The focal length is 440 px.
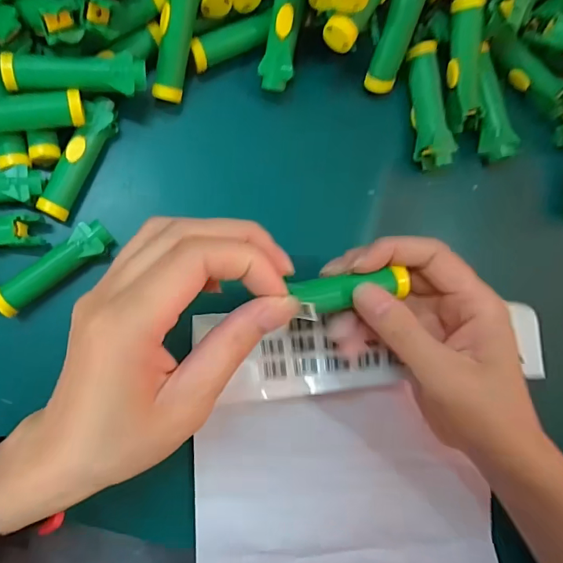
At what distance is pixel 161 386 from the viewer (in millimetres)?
170

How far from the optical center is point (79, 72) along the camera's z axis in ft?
0.814

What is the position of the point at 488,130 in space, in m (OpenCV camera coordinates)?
(0.138, -0.103, 0.329)

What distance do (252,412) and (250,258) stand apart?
5.44 inches

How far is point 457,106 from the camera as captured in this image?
1.057 feet

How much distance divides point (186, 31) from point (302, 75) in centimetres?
8.4

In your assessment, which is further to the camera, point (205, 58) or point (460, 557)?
point (460, 557)

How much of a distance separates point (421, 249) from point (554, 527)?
0.169 metres

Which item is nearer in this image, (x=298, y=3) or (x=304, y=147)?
(x=298, y=3)

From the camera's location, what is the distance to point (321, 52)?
0.306 meters

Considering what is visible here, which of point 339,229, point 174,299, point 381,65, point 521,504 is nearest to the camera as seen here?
point 174,299

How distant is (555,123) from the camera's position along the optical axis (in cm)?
35.6

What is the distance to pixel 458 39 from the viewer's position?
0.315 m

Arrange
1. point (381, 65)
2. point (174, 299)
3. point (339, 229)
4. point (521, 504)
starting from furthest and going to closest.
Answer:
point (339, 229) → point (381, 65) → point (521, 504) → point (174, 299)

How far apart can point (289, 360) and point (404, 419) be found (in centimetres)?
11.0

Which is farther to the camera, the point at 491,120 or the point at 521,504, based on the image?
the point at 491,120

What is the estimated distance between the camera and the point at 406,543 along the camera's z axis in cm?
32.7

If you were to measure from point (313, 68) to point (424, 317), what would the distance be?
0.183m

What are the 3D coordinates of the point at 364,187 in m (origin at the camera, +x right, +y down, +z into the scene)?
(0.058, -0.069, 0.341)

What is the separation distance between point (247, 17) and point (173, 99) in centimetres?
6.9

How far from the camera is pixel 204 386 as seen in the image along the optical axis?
174 millimetres

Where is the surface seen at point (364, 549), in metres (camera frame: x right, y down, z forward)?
(0.058, 0.194, 0.320)

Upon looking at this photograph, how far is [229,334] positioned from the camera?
0.179 m
